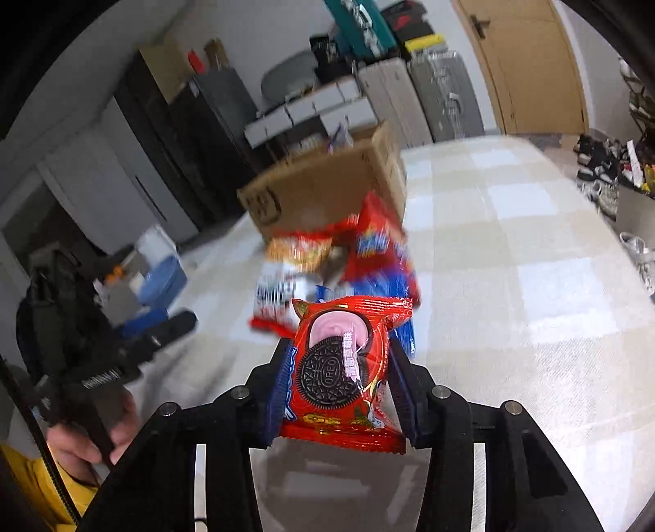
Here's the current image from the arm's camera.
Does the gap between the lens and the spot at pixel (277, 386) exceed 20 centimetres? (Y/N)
N

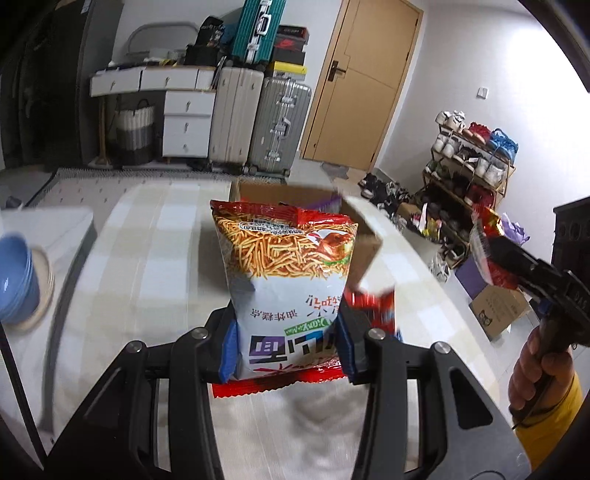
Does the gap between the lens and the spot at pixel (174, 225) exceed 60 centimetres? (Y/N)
N

